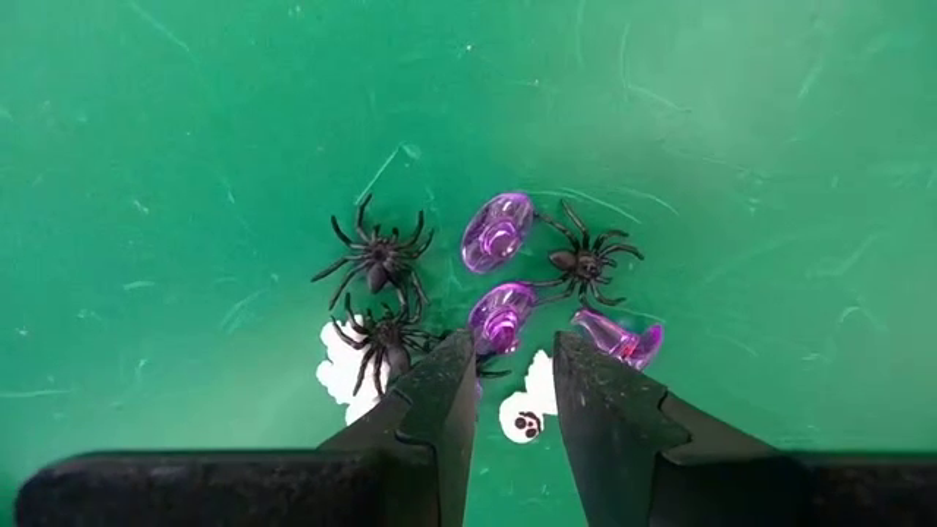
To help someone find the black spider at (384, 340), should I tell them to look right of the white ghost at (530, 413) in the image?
no

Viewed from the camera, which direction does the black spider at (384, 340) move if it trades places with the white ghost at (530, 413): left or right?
right

